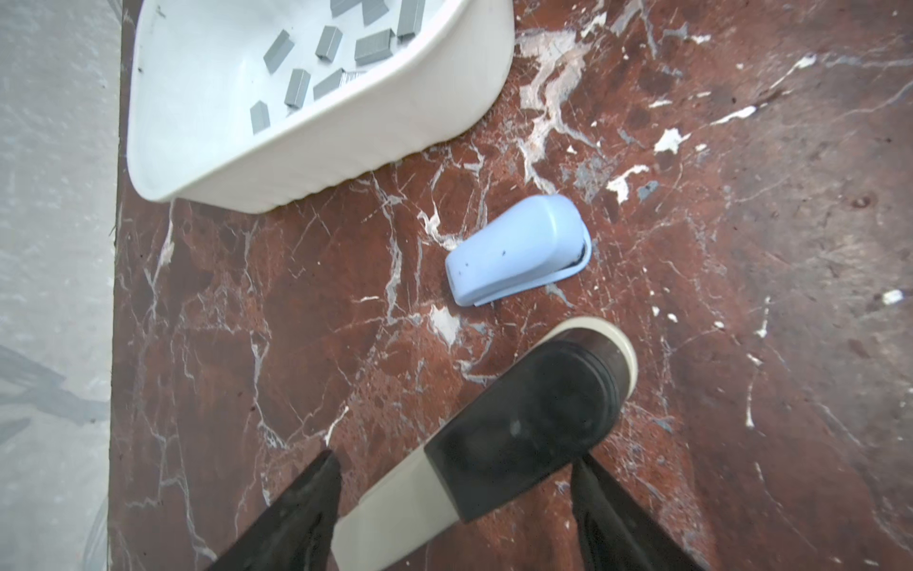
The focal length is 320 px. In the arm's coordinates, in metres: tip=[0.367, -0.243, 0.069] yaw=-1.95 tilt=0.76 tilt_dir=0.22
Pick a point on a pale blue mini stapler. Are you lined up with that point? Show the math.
Pale blue mini stapler: at (534, 246)
Spot straight below the gripper: (462, 461)
Error right in the image ≈ 0.021 m
Error up in the image ≈ 0.064 m
Image right, in the arm's axes = (cos(yaw), sin(yaw)) = (cos(-1.95), sin(-1.95)) = (-0.370, -0.929)
Image up, in the arm's axes = (-sin(yaw), cos(yaw)) = (0.929, -0.370)
Move = error right · image right + error up · image up = 0.021 · (-0.370, -0.929) + 0.064 · (0.929, -0.370) = (0.052, -0.043) m
New position = tip + move = (0.367, -0.243) + (0.052, -0.043) = (0.419, -0.286) m
Length of the move = √(0.052² + (-0.043)²) = 0.067 m
Lined up (within 0.02 m)? 0.067 ≥ 0.02, so no
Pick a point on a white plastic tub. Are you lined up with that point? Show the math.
White plastic tub: at (454, 78)
Spot straight below the gripper: (462, 461)
Error right in the image ≈ -0.008 m
Error up in the image ≈ 0.133 m
Image right, in the arm's axes = (cos(yaw), sin(yaw)) = (cos(-1.95), sin(-1.95)) = (-0.370, -0.929)
Image up, in the arm's axes = (-sin(yaw), cos(yaw)) = (0.929, -0.370)
Move = error right · image right + error up · image up = -0.008 · (-0.370, -0.929) + 0.133 · (0.929, -0.370) = (0.127, -0.042) m
New position = tip + move = (0.367, -0.243) + (0.127, -0.042) = (0.494, -0.285) m
Length of the move = √(0.127² + (-0.042)²) = 0.134 m
Lined up (within 0.02 m)? 0.134 ≥ 0.02, so no
